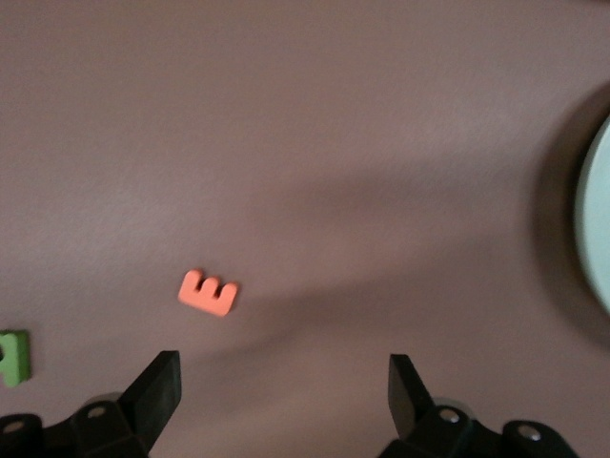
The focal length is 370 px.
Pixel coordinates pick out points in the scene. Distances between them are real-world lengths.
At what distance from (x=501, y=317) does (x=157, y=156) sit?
24.0 cm

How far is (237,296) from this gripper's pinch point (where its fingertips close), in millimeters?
77

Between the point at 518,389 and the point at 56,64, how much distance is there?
1.161ft

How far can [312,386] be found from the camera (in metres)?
0.237

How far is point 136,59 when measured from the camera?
0.710ft

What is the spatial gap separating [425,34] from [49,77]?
0.226m

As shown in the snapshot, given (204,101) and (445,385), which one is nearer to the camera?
(204,101)

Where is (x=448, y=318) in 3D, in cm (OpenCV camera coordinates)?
(9.1, 5.5, 23.9)

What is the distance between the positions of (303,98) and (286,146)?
3.1 centimetres

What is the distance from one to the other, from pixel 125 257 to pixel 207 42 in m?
0.138

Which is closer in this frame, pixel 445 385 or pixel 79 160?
pixel 79 160

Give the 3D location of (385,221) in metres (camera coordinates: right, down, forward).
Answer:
(0.049, -0.007, 0.232)

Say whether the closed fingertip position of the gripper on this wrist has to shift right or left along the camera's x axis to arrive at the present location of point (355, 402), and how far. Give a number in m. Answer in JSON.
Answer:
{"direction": "right", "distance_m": 0.041}

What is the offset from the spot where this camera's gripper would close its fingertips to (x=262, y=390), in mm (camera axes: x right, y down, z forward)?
(-19, 38, 71)

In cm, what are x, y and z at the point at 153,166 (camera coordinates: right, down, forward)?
(-9.3, -4.0, 22.1)

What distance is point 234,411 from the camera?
235 millimetres

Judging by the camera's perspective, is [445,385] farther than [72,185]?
Yes

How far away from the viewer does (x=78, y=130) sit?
0.217 meters

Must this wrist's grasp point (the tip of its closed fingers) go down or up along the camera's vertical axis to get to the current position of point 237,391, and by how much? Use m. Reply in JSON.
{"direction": "down", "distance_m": 0.038}

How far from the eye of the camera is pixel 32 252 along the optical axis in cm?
22.1

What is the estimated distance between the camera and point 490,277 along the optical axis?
0.782ft

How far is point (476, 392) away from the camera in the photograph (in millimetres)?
243

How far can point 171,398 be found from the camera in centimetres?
14.1

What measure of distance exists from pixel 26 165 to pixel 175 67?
0.348ft

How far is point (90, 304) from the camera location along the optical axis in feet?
0.737
